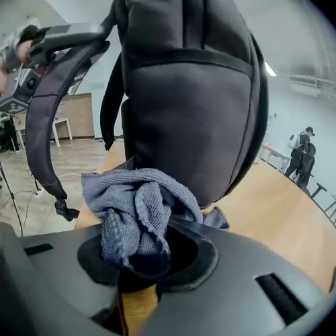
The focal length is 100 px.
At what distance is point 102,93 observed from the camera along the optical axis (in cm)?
201.2

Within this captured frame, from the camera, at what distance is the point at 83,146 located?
78.73 inches

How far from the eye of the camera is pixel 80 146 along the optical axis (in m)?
1.980

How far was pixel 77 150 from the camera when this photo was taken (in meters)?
1.780

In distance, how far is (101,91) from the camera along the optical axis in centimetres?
195.8

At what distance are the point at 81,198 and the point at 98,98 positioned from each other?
8.881ft

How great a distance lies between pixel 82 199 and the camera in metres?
0.857

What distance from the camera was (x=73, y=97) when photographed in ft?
5.831

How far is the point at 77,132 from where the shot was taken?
7.662 feet

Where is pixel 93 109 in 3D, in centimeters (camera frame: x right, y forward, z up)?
(-200.4, 211.9, 165.2)

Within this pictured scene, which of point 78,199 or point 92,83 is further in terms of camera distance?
point 92,83

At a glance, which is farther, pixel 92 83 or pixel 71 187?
pixel 92 83

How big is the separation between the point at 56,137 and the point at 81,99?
131.3cm

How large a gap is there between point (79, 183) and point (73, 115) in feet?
8.720

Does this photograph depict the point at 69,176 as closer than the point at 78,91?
Yes

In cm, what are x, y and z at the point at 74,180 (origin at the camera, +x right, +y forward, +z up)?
(-126.2, 103.8, -19.1)

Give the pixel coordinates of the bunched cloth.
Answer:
(138, 200)

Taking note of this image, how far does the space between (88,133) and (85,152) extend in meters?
1.272
